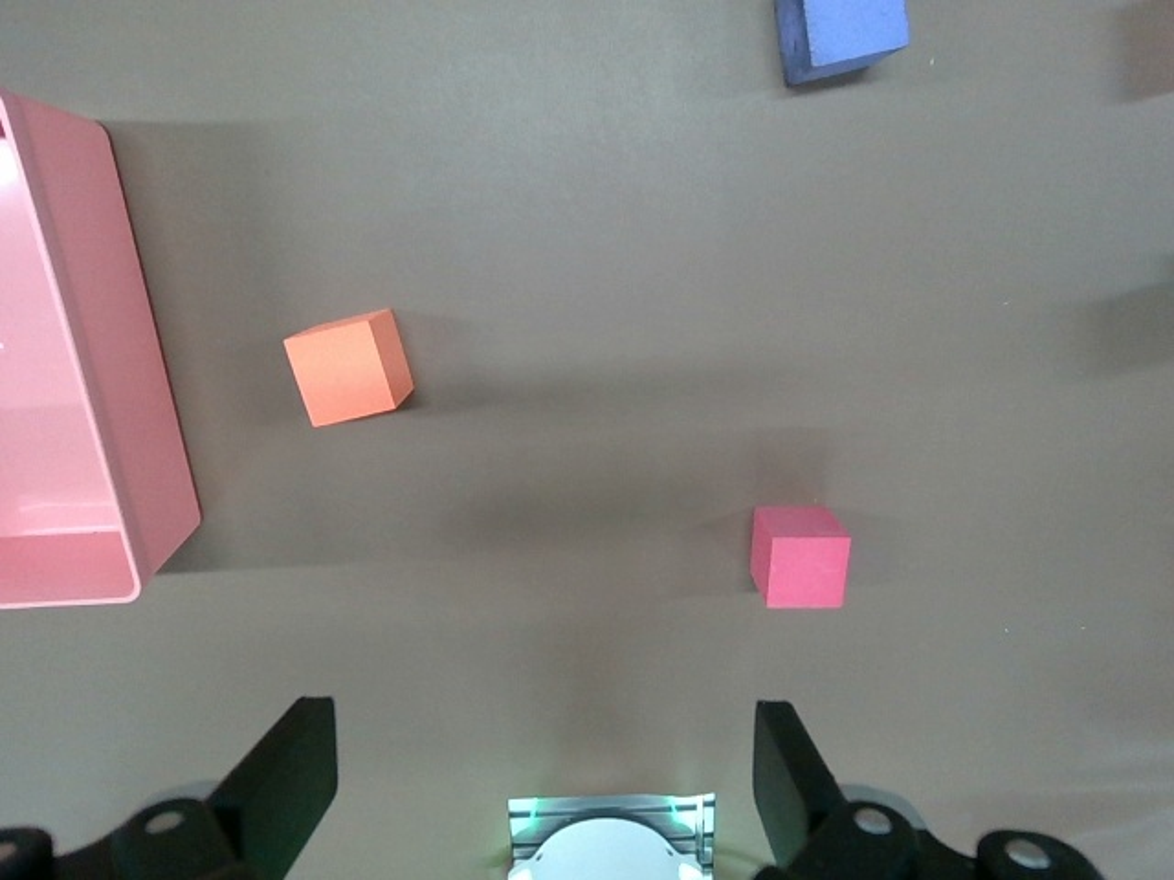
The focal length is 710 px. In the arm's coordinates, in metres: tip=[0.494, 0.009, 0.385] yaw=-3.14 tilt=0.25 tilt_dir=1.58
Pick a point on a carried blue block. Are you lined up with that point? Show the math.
Carried blue block: at (830, 37)
Going straight down, the gripper lands at: (576, 355)
Gap right in the picture ≈ 0.155 m
Gap up in the picture ≈ 0.200 m
Picture right, in the arm's axes = (cos(yaw), sin(yaw)) = (cos(-3.14), sin(-3.14)) = (-1.000, -0.002)
Picture up, in the arm's axes = (-sin(yaw), cos(yaw)) = (0.002, -1.000)
Move = gap right * picture right + gap up * picture up = 0.155 * (-1.000, -0.002) + 0.200 * (0.002, -1.000) = (-0.155, -0.200) m
Goal = tip + move = (0.494, 0.009) + (-0.155, -0.200) = (0.339, -0.191) m
Length of the move = sqrt((-0.155)^2 + (-0.200)^2) = 0.253 m
Lined up (within 0.02 m)? 0.253 >= 0.02, so no
